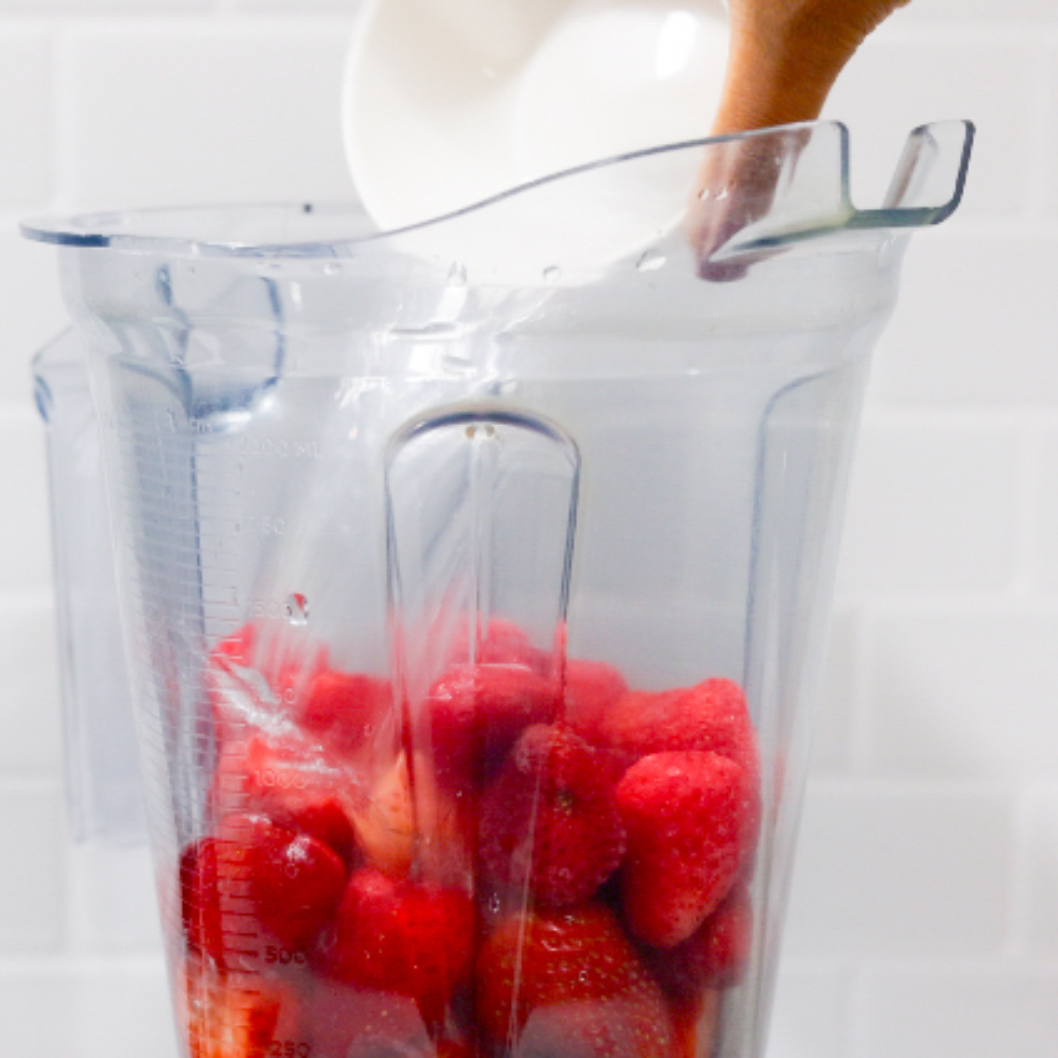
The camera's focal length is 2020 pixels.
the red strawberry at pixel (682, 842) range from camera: 39 centimeters
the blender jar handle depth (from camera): 47 centimeters
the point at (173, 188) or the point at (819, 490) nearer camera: the point at (819, 490)
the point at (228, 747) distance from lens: 40 centimeters
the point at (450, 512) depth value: 39 centimeters
